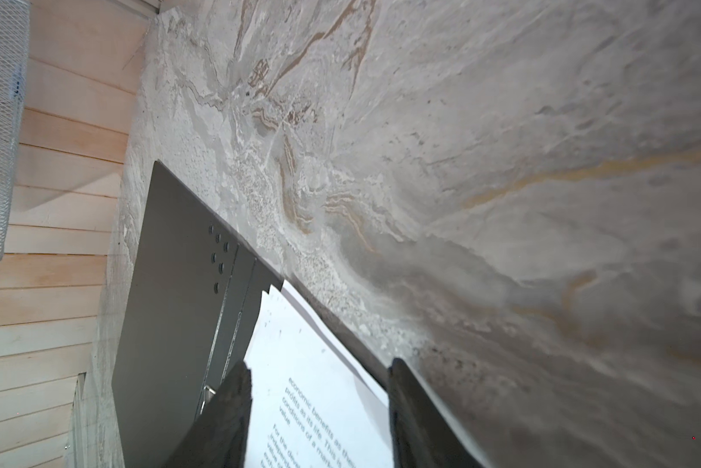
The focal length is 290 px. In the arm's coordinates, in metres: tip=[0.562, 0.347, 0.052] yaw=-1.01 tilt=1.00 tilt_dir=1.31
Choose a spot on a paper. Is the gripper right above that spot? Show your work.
Paper: pixel (318, 429)
Where the gripper would land: (366, 357)
Gap right in the image ≈ -0.026 m
Gap up in the image ≈ -0.032 m
Image right, in the arm's axes = (cos(yaw), sin(yaw)) = (cos(-1.01), sin(-1.01)) = (0.532, -0.847)
Image up, in the arm's axes = (-sin(yaw), cos(yaw)) = (0.847, 0.532)
Move = gap right * image right + gap up * image up = -0.026 * (0.532, -0.847) + (-0.032) * (0.847, 0.532) = (-0.041, 0.005) m
Target = tip + move = (0.562, 0.347) + (-0.041, 0.005) = (0.521, 0.352) m
Length of the move = sqrt((-0.041)^2 + 0.005^2) = 0.041 m
Lined up (within 0.02 m)? 0.041 >= 0.02, so no
